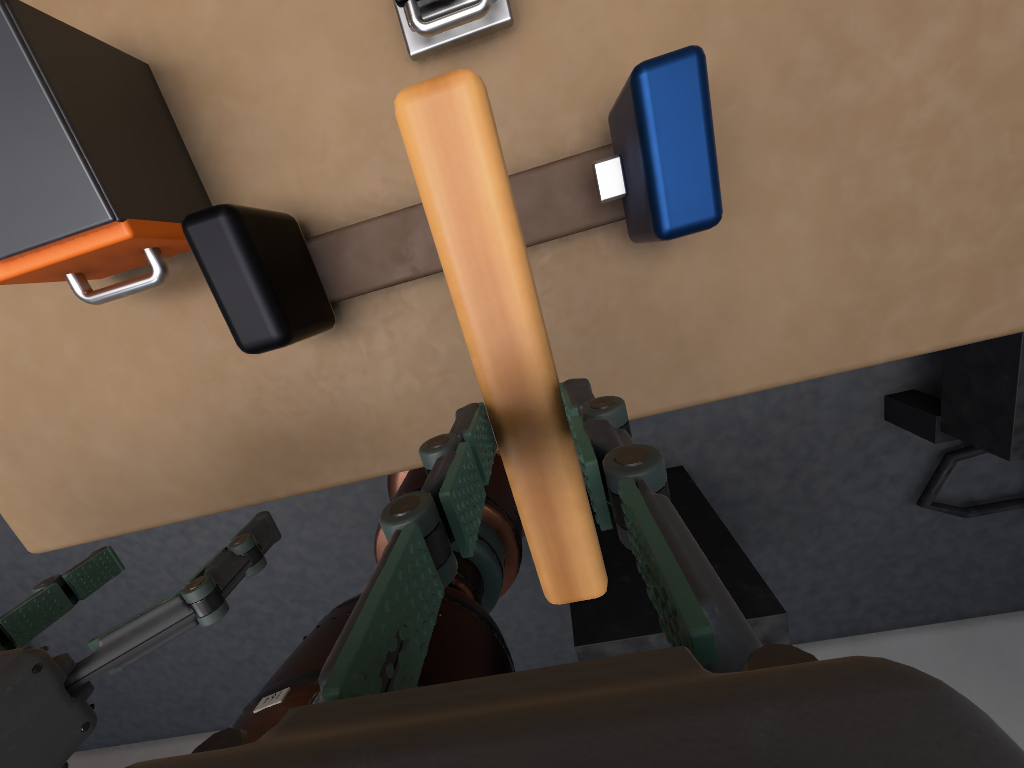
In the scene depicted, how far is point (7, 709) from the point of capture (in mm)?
186

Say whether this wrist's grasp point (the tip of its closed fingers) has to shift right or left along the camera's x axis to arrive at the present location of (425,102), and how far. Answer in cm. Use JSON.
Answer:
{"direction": "left", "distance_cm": 3.7}

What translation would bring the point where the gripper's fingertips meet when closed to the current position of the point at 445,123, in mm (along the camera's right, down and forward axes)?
(-30, -116, -22)

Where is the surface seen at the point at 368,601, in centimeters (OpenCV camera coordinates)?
(-3.0, 4.6, 8.5)

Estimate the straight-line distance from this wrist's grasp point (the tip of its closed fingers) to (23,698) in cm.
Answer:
27.0

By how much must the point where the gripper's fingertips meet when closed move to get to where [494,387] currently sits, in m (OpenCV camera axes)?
(-0.014, -0.020, 0.009)

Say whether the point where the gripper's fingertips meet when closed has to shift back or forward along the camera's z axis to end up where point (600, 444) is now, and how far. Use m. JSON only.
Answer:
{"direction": "back", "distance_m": 0.047}

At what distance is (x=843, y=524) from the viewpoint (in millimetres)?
1471

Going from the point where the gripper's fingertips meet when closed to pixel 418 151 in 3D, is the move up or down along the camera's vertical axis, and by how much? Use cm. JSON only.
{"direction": "up", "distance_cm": 10.8}

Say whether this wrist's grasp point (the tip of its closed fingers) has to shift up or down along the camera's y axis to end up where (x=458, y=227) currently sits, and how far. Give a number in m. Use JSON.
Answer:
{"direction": "up", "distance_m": 0.083}

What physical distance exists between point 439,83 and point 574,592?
0.768ft

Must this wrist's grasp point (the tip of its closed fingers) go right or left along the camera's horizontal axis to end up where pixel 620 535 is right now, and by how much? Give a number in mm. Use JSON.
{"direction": "right", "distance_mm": 24}

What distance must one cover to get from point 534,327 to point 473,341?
0.027m

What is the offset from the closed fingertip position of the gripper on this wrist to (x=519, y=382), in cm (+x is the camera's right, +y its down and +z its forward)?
(-0.3, -2.2, 0.8)

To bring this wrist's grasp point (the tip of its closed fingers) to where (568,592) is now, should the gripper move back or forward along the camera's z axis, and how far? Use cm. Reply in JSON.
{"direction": "forward", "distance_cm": 4.4}

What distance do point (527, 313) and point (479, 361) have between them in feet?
0.096

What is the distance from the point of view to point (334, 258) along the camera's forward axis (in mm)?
487

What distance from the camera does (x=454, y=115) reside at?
0.146m

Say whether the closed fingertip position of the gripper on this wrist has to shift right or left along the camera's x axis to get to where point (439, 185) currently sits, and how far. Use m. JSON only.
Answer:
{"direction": "left", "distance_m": 0.034}

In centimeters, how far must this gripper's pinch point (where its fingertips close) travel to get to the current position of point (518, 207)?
36.6
